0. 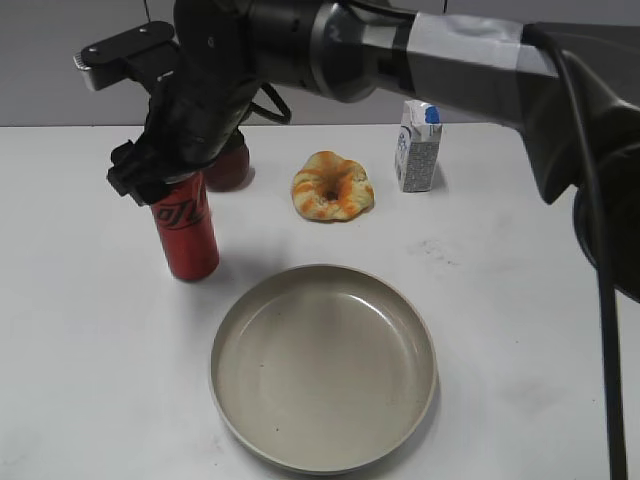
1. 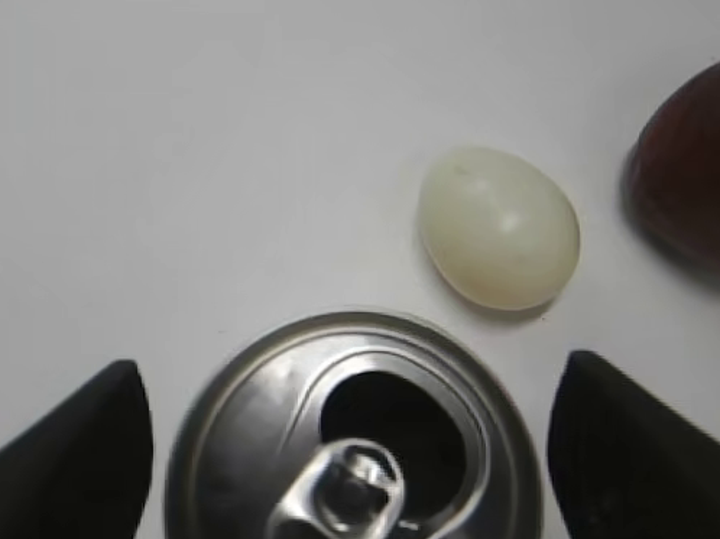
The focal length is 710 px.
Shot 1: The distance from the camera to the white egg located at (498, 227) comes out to 19 centimetres.
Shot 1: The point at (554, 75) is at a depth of 23 centimetres.
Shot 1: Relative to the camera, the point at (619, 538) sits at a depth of 10 centimetres.
